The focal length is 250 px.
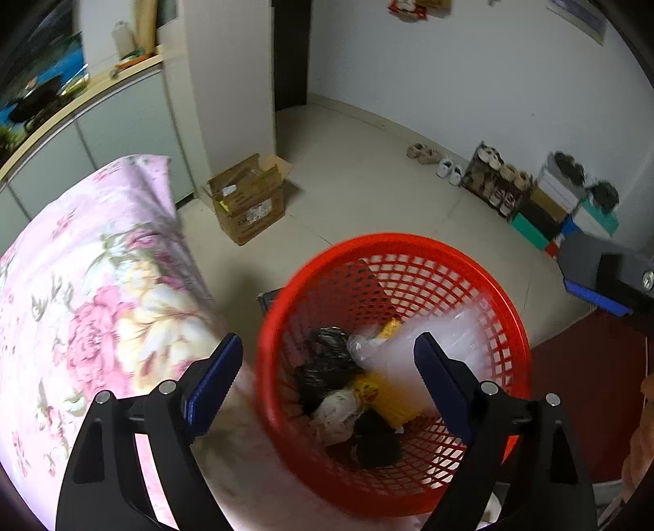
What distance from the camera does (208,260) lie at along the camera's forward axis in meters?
0.947

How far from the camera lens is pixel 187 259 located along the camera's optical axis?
0.697 feet

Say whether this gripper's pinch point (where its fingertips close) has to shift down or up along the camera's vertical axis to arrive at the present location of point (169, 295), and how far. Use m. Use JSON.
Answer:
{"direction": "up", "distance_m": 0.019}

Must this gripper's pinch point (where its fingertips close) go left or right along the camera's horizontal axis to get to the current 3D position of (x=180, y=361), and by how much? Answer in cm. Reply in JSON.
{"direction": "left", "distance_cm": 8.0}

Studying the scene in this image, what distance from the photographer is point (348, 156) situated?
1.420m

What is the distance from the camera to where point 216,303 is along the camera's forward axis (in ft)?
2.811

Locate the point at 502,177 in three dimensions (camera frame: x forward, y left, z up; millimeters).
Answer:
(1115, -1015, 543)

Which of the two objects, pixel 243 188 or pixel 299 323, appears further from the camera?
pixel 243 188

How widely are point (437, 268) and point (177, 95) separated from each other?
0.982 m

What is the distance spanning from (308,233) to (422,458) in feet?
3.177

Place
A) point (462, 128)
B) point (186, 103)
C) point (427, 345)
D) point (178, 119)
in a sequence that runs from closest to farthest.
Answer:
point (427, 345)
point (186, 103)
point (178, 119)
point (462, 128)

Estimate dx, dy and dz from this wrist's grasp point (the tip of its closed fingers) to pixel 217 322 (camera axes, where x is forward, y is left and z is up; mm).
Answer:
(32, 76, -1)

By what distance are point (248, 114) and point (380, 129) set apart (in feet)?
4.165

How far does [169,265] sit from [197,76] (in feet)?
2.426

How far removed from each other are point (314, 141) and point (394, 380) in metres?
1.613

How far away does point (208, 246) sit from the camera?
986 millimetres

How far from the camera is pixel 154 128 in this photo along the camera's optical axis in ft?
2.343

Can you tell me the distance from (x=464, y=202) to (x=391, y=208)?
1.668 feet

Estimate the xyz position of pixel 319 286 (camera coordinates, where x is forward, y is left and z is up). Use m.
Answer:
(0.186, 0.005, -0.011)

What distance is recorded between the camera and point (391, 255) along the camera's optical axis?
0.682 ft

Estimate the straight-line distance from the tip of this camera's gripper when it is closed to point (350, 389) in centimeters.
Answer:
9.7

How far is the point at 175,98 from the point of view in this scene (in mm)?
639

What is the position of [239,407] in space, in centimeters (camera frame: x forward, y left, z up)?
(11.5, 4.6, -7.3)

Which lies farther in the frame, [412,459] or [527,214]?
[527,214]

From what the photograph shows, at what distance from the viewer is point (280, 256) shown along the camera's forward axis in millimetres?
987

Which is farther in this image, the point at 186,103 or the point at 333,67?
the point at 333,67

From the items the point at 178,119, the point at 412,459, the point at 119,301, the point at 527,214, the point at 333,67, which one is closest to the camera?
the point at 119,301
